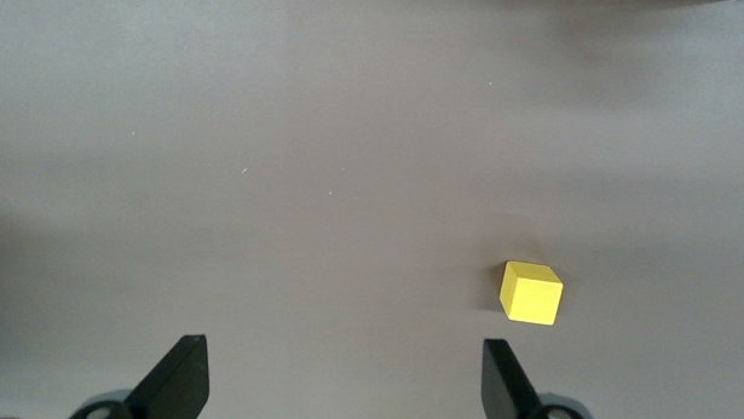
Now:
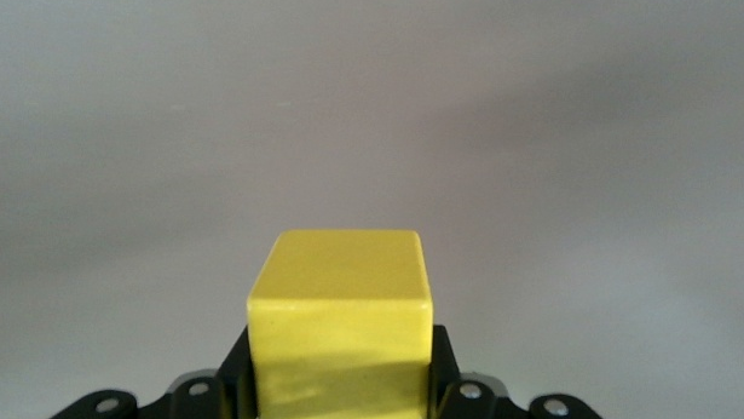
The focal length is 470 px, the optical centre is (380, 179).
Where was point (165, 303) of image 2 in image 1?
[166, 335]
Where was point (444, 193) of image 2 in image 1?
[446, 308]
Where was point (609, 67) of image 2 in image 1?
[613, 239]
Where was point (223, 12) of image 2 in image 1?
[311, 108]
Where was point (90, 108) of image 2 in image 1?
[178, 149]
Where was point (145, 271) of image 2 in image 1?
[162, 300]
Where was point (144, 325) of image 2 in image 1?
[139, 351]
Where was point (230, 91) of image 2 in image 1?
[294, 169]
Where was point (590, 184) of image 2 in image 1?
[579, 340]
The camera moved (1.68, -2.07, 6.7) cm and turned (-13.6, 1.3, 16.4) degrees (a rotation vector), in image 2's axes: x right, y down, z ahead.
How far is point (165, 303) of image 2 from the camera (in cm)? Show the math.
In image 1: (166, 335)
Lens distortion: small
Without the rotation = (166, 335) rotated by (13.6, -1.3, -16.4) degrees = (202, 272)
Disparity in x = 202 - 165 = 37 px
Pixels from centre = 202 - 380 = -178 px
Depth = (focal length * move right - pixels from centre * move ahead) / disparity = (470 * 1.68 - (-178) * 6.7) / 37 = (789.6 - (-1192.6)) / 37 = 1982.2 / 37 = 53.6 cm
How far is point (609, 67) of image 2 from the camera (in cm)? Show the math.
In image 1: (613, 239)
Lens distortion: small
Without the rotation = (613, 239) rotated by (13.6, -1.3, -16.4) degrees = (595, 61)
Disparity in x = 595 - 609 = -14 px
Pixels from centre = 595 - 380 = 215 px
Depth = (focal length * move right - pixels from centre * move ahead) / disparity = (470 * 1.68 - 215 * 6.7) / (-14) = (789.6 - 1440.5) / (-14) = -650.9 / (-14) = 46.5 cm
